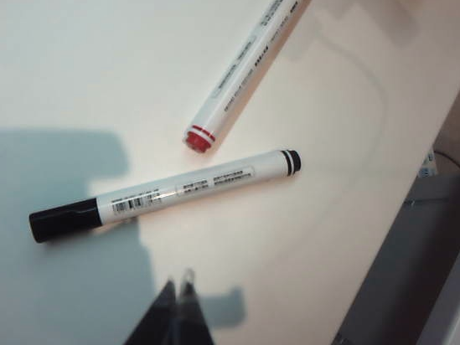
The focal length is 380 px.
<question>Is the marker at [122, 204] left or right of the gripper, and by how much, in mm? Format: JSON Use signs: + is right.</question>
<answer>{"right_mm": -38}</answer>
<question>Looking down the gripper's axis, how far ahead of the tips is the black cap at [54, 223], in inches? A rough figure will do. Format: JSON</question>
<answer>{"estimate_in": 3}</answer>
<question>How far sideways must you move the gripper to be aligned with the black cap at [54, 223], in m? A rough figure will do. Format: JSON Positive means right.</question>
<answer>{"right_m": -0.07}</answer>
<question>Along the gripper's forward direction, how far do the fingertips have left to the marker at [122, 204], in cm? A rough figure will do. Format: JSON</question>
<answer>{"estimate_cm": 9}</answer>
